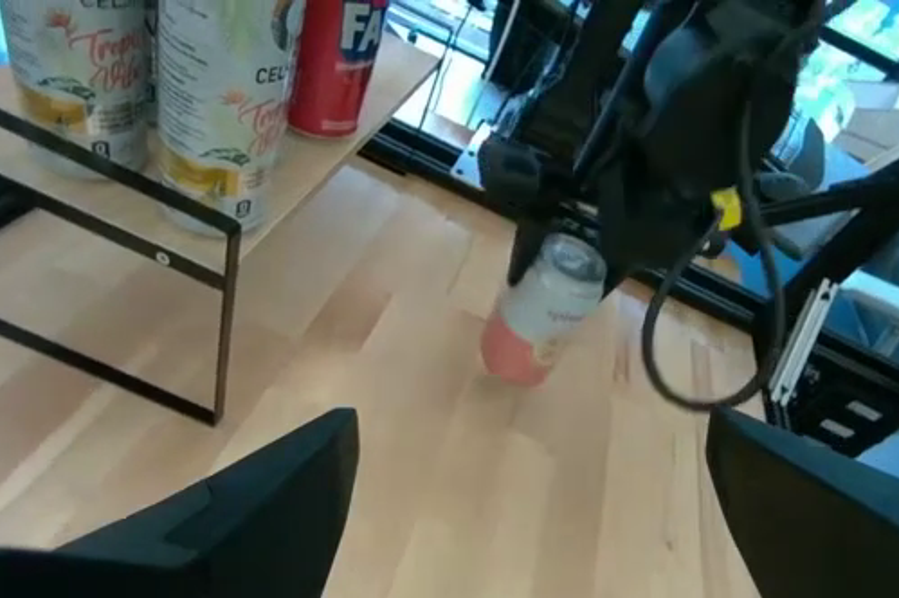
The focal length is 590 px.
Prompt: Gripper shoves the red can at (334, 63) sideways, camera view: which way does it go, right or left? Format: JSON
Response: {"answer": "left"}

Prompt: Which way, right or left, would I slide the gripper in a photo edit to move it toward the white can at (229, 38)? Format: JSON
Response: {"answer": "left"}

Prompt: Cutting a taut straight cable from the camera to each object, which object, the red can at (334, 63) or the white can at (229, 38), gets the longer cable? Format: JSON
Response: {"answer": "the red can"}

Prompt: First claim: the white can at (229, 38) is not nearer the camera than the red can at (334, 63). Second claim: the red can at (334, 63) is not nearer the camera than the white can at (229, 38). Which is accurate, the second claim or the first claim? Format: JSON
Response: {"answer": "the second claim"}

